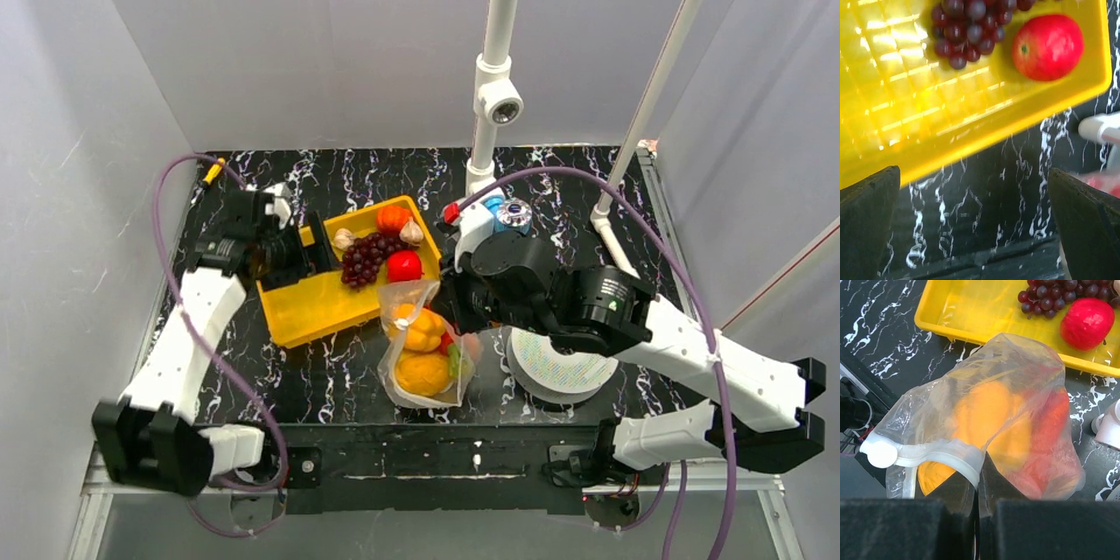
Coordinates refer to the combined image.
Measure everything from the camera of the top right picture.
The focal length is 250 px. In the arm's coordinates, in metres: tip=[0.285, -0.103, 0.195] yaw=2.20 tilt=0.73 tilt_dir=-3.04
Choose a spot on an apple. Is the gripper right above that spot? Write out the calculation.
Apple: pixel (1048, 46)
Going straight down, the gripper lands at: (915, 123)
Gap right in the image ≈ 0.130 m
Gap up in the image ≈ 0.085 m
Image right, in the arm's axes = (cos(yaw), sin(yaw)) = (cos(2.20), sin(2.20)) = (-0.589, 0.808)
Image up, in the arm's axes = (-sin(yaw), cos(yaw)) = (-0.808, -0.589)
Move = gap right * image right + gap up * image up = 0.130 * (-0.589, 0.808) + 0.085 * (-0.808, -0.589) = (-0.145, 0.055) m
Target = tip + move = (0.285, -0.103) + (-0.145, 0.055) = (0.140, -0.048) m
Length of the move = sqrt((-0.145)^2 + 0.055^2) = 0.155 m
Lined up (within 0.02 m)? 0.155 >= 0.02, so no
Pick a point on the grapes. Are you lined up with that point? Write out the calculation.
Grapes: pixel (967, 25)
Going straight down, the gripper lands at: (915, 123)
Gap right in the image ≈ 0.051 m
Gap up in the image ≈ 0.105 m
Image right, in the arm's axes = (cos(yaw), sin(yaw)) = (cos(2.20), sin(2.20)) = (-0.589, 0.808)
Image up, in the arm's axes = (-sin(yaw), cos(yaw)) = (-0.808, -0.589)
Move = gap right * image right + gap up * image up = 0.051 * (-0.589, 0.808) + 0.105 * (-0.808, -0.589) = (-0.115, -0.021) m
Target = tip + move = (0.285, -0.103) + (-0.115, -0.021) = (0.170, -0.124) m
Length of the move = sqrt((-0.115)^2 + (-0.021)^2) = 0.117 m
Lined up (within 0.02 m)? 0.117 >= 0.02, so no
